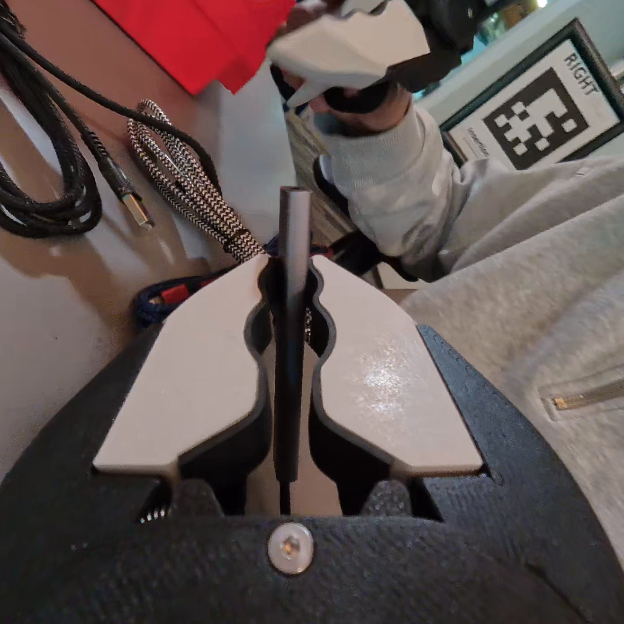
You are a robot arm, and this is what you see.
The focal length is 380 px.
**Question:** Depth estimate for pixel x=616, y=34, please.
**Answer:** 258.4 centimetres.

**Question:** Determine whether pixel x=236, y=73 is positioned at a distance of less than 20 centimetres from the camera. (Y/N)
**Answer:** N.

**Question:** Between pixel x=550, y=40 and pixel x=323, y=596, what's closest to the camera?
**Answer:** Pixel x=323, y=596.

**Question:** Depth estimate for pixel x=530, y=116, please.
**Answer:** 80.5 centimetres.

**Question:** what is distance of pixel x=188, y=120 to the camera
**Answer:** 26.9 centimetres.

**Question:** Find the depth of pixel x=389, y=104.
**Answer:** 24.3 centimetres.

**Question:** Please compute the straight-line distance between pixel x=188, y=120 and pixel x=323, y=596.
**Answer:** 29.9 centimetres.

